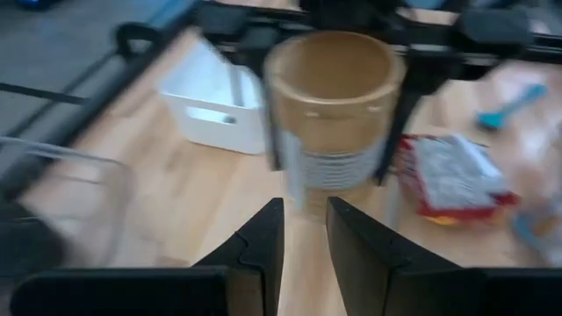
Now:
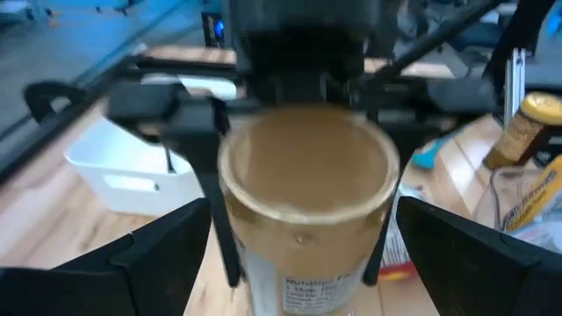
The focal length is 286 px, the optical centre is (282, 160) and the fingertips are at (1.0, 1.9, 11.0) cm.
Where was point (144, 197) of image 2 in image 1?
[219, 128]
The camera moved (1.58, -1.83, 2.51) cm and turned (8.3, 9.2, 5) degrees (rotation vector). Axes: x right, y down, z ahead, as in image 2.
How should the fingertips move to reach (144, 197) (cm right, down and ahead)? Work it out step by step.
Match in image 1: (219, 128)
Lens distortion: small
With the camera's turn undone = (219, 128) rotated by (-8.3, -9.2, -5) degrees = (168, 177)
Disparity in x = 168 - 144 = 24 px
Pixels from centre = 168 - 282 = -114 px
Depth = (focal length · move right - pixels from centre · move ahead) / disparity = (286 · 1.58 - (-114) · 2.51) / 24 = (451.88 - (-286.14)) / 24 = 738.02 / 24 = 30.8 cm
Right of the camera ≈ -15.1 cm
Down from the camera ≈ 3.9 cm
From the fingertips = (right, down, depth) - fingertips = (-15.1, 3.9, 30.8) - (1.0, 1.9, 11.0) = (-16.1, 2.0, 19.8) cm
If I closed now, would that point be between the fingertips? no
